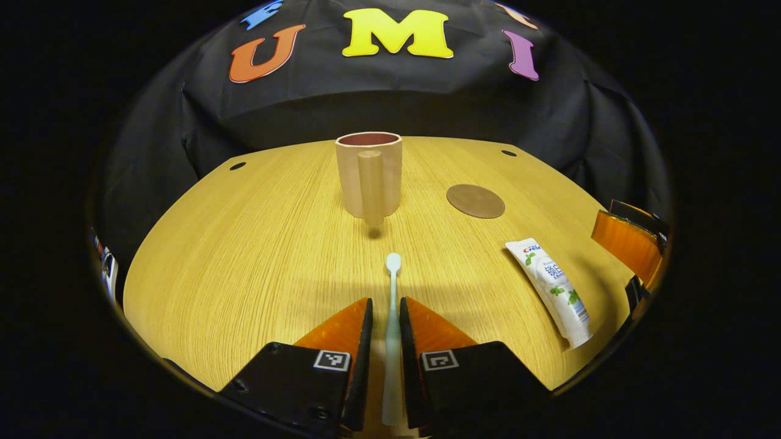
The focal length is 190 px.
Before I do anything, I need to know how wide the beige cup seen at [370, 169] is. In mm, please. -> That'd be about 66 millimetres.
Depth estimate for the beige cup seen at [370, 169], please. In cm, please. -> Approximately 16.0 centimetres.
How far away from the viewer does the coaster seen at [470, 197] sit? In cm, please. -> About 26.1 centimetres from the camera.
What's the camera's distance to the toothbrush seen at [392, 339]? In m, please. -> It's about 0.109 metres away.
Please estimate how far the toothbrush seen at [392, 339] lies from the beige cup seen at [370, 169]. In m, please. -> roughly 0.150 metres
